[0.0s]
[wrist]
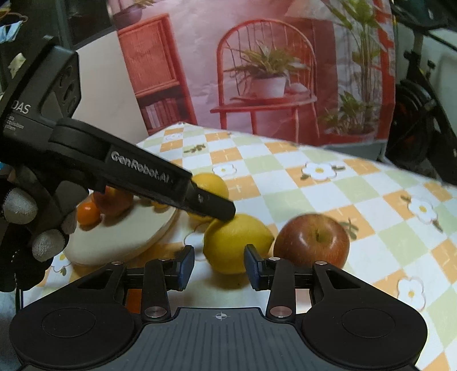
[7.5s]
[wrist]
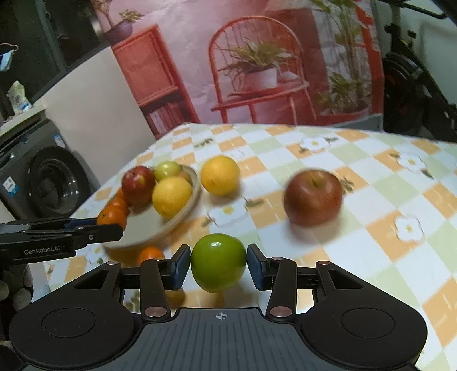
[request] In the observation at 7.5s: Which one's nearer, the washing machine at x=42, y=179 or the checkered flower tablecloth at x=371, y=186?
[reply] checkered flower tablecloth
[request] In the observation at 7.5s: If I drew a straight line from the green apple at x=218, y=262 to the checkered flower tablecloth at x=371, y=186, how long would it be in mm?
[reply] 233
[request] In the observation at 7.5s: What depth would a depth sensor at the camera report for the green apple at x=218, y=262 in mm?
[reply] 130
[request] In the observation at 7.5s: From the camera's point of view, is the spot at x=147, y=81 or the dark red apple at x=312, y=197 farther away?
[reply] spot at x=147, y=81
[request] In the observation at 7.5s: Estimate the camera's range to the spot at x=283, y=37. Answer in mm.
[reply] 668
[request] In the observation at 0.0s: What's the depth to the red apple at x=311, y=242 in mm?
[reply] 149
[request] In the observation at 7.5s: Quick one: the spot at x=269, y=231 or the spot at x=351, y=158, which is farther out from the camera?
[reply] spot at x=351, y=158
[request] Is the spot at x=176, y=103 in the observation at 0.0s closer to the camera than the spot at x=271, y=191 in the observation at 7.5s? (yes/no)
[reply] no
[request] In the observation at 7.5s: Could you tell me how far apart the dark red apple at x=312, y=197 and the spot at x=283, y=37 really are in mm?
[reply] 845
